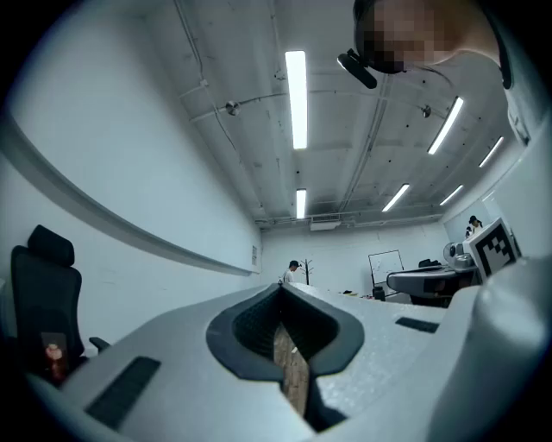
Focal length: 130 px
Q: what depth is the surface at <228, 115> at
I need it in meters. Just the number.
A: 1.627
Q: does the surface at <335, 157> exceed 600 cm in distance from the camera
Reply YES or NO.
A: NO
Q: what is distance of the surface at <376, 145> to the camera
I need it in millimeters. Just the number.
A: 2330
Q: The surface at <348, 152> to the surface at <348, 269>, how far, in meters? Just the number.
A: 3.604
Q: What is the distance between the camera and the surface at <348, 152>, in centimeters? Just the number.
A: 246.1
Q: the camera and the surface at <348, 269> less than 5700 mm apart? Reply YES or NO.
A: YES
